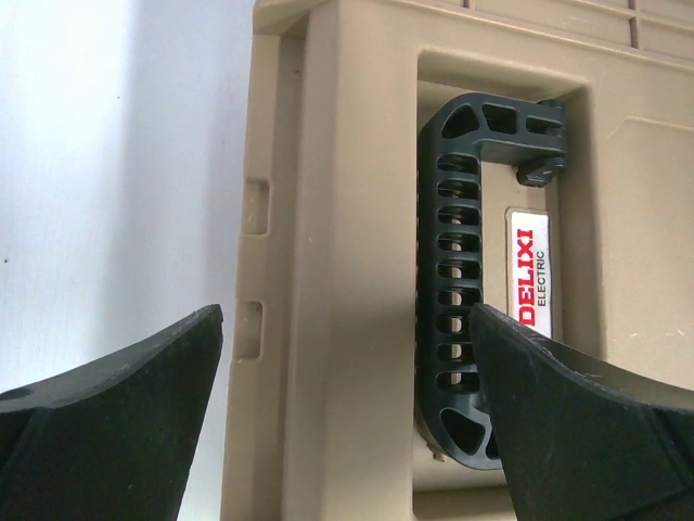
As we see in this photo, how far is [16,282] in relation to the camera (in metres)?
0.283

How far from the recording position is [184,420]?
4.57 inches

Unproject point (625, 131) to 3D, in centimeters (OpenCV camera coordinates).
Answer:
(11.5, -5.5, 17.6)

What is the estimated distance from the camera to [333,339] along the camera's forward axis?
0.130 metres

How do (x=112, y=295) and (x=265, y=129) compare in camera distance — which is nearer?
(x=265, y=129)

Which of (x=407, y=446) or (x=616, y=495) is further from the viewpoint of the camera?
(x=407, y=446)

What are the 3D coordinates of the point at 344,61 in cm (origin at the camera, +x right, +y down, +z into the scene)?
(-0.2, -7.0, 14.6)

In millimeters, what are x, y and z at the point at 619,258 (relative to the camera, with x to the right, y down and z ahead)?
(107, -2, 168)

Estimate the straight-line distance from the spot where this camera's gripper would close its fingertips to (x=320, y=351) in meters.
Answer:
0.023

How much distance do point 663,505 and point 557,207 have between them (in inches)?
5.68

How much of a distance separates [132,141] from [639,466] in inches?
13.58

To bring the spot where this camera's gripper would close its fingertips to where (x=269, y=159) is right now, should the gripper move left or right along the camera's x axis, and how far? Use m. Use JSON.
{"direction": "left", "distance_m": 0.029}

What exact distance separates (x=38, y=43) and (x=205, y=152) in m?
0.137

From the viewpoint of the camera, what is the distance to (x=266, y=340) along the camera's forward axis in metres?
0.147

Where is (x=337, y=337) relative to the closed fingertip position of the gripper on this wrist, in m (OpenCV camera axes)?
(-0.002, 0.005, -0.018)

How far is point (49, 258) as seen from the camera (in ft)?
0.951

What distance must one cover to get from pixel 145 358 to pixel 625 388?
97mm

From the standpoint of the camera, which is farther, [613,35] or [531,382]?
[613,35]

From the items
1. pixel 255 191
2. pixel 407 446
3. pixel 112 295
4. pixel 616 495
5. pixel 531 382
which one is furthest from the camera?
pixel 112 295

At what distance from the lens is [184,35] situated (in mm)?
331

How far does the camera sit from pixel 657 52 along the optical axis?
7.17 inches

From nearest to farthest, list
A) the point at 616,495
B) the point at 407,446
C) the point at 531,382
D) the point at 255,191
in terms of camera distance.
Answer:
the point at 616,495 < the point at 531,382 < the point at 407,446 < the point at 255,191

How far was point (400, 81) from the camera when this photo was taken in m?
0.151

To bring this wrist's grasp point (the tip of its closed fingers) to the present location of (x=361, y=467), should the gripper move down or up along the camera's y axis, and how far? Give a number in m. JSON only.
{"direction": "down", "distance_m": 0.043}

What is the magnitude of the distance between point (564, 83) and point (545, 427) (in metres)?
0.145

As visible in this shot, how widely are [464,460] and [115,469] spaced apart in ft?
0.334

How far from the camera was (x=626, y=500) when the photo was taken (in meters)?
0.068
